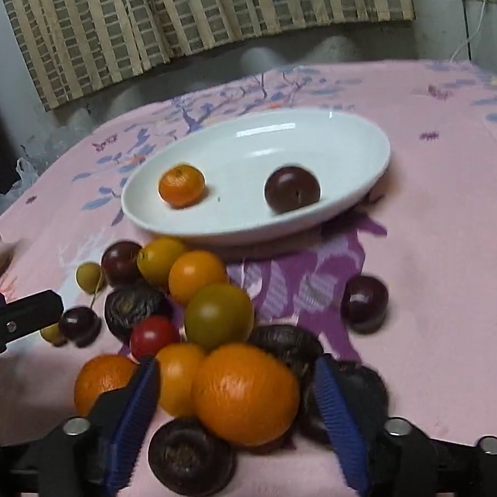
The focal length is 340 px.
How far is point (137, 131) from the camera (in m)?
0.59
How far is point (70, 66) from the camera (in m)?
0.98
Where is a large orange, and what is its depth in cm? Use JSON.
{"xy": [245, 393], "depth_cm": 12.2}
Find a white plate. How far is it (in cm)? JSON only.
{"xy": [347, 142], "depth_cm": 31.5}
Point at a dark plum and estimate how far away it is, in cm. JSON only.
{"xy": [291, 189], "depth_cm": 22.9}
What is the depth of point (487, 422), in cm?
11.1
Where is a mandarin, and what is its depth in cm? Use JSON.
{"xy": [181, 184], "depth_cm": 29.5}
